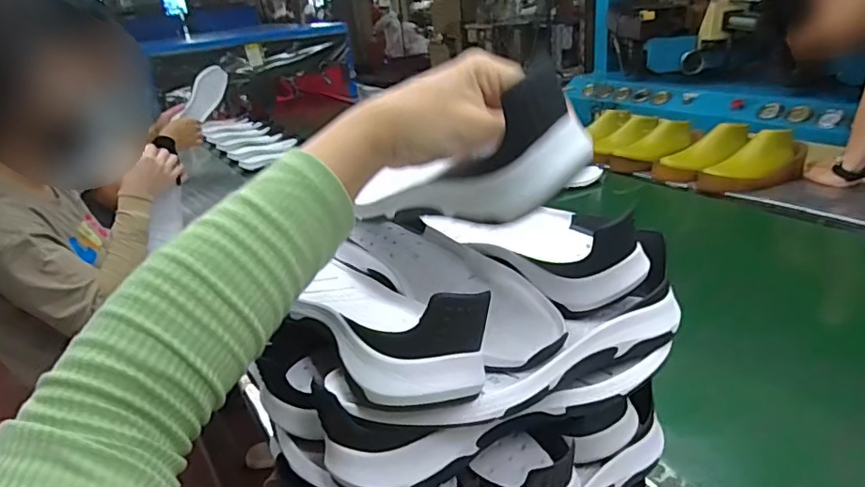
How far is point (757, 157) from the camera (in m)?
1.244
